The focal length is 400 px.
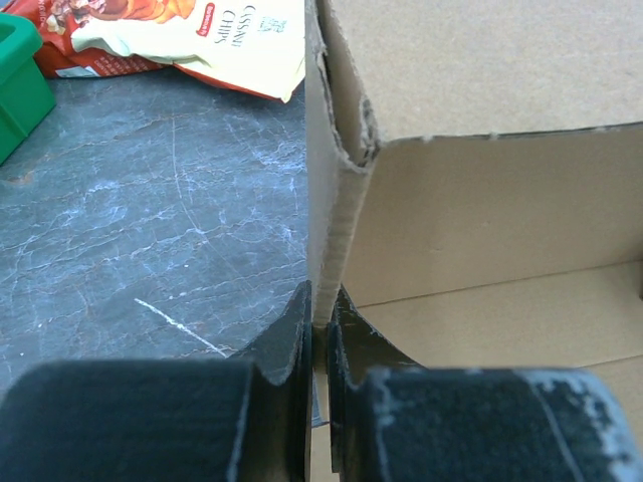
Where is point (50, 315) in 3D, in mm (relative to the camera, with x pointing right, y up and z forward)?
(-161, -43, 226)

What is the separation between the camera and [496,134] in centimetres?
6.5

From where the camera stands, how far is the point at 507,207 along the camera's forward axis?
18.4cm

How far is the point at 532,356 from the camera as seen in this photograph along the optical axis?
23.1 centimetres

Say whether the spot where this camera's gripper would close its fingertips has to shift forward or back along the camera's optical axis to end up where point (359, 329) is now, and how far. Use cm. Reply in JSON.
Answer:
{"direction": "back", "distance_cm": 5.0}

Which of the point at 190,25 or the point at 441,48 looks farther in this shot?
the point at 190,25

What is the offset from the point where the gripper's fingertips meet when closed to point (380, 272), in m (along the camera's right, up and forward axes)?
(0.030, 0.003, 0.061)

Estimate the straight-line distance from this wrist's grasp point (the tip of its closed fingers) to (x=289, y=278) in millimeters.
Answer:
101

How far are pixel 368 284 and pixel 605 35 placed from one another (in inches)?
6.21

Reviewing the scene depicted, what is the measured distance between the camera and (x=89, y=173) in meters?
0.282

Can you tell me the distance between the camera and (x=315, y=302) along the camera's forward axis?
10.1 cm

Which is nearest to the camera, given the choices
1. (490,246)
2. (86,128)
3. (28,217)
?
(490,246)

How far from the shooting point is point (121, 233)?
25.8 cm

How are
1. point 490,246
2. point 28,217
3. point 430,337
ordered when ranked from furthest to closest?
point 28,217
point 430,337
point 490,246

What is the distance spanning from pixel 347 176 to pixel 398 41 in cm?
3.1

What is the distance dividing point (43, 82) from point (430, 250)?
1.006 feet

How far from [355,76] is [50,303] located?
0.241 meters

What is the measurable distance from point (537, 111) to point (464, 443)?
0.195 feet

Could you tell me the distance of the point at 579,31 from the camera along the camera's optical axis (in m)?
0.080

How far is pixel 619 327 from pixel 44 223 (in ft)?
1.226

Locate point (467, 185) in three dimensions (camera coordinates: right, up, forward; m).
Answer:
(0.059, 0.024, 0.165)

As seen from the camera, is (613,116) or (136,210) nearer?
(613,116)

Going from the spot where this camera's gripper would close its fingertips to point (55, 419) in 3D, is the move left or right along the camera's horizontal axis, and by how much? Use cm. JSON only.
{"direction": "left", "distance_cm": 1.9}

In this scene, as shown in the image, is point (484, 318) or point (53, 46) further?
point (53, 46)

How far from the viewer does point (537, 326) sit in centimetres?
23.9

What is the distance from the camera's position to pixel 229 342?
22.5cm

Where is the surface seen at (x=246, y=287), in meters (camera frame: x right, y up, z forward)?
(-0.050, -0.028, 0.243)
